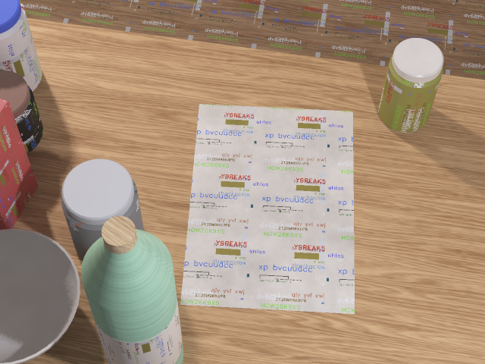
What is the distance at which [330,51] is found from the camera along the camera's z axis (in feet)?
7.37

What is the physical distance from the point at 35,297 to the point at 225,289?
229mm

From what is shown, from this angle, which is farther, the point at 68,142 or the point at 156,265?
the point at 68,142

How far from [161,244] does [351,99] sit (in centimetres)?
48.0

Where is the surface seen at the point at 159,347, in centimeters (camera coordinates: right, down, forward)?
(-8.6, 17.2, 97.3)

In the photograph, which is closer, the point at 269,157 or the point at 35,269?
the point at 35,269

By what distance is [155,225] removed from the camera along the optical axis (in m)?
1.18

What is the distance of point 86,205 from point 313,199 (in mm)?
307

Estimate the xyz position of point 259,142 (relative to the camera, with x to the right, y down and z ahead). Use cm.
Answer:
(2.3, -5.2, 124.8)

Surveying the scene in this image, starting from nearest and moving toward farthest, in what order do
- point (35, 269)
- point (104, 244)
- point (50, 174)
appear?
point (104, 244), point (35, 269), point (50, 174)

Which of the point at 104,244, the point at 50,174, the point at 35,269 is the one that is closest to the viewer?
the point at 104,244

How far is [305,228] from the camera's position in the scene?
3.879 ft

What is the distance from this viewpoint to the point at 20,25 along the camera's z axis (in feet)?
3.87

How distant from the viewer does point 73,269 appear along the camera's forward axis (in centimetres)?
109.3

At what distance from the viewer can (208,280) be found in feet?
3.75

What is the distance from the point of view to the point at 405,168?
48.42 inches

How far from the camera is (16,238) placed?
112.3 cm

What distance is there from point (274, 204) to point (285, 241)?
55mm

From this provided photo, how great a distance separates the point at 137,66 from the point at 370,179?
364 millimetres

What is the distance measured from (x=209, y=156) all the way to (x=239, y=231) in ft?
0.39

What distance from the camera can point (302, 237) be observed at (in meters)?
1.18

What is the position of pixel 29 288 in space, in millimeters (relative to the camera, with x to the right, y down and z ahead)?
(-257, 129, 1132)
